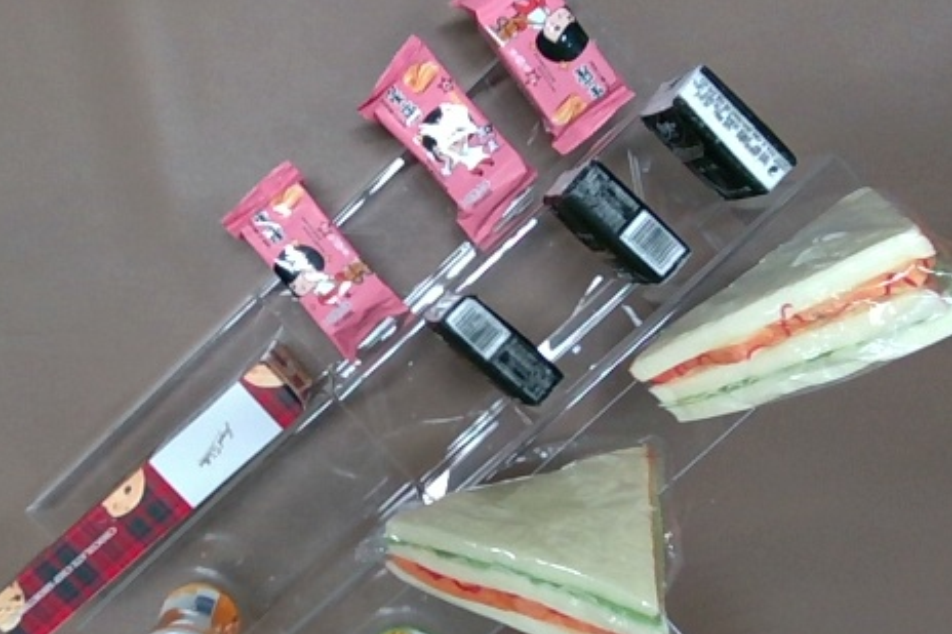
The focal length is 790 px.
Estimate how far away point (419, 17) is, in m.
0.54
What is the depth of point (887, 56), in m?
0.55
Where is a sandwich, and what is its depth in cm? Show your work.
Position in the image: (856, 294)
Edges: (690, 420), (933, 243)
Size in the image = √((933 − 690)² + (420 − 243)²) = 301 px
Actual size ≈ 13.8 cm
Depth = focal length × actual size ÷ size in the image = 790 × 13.8 ÷ 301 = 36.2 cm
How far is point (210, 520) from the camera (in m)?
0.59
